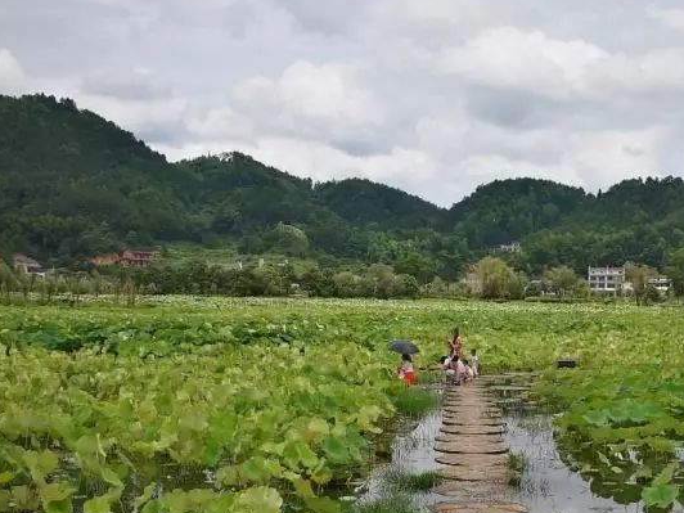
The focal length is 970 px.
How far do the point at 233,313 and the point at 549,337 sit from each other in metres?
11.1

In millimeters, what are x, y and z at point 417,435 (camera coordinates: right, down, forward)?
(789, 1879, 10043)

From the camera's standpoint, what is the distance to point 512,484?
7232 mm

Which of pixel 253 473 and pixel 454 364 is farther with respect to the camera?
pixel 454 364

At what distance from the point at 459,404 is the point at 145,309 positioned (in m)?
25.0

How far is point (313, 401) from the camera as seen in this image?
28.3 ft

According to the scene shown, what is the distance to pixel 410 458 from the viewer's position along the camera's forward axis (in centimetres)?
853

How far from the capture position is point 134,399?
8.45m

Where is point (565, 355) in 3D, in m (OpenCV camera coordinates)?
(4.17, 1.85, 17.75)

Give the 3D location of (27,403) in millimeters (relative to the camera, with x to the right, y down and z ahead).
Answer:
(-2622, 1246, 8385)

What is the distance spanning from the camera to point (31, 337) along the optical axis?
59.5ft

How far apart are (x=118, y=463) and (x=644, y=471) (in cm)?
378

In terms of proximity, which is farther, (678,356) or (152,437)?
(678,356)

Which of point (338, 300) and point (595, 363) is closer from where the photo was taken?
point (595, 363)

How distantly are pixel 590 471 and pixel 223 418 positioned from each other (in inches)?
122

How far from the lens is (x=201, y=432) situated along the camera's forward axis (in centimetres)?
677

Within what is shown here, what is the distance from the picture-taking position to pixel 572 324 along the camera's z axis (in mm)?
29772

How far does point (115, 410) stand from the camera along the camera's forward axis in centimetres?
743

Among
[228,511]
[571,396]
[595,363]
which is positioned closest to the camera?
[228,511]

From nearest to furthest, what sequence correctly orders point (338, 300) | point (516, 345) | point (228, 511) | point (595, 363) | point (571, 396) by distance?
point (228, 511) → point (571, 396) → point (595, 363) → point (516, 345) → point (338, 300)

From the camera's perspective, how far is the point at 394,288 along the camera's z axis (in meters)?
67.4

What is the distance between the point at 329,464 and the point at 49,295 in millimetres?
41131

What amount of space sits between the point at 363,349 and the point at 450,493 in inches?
417
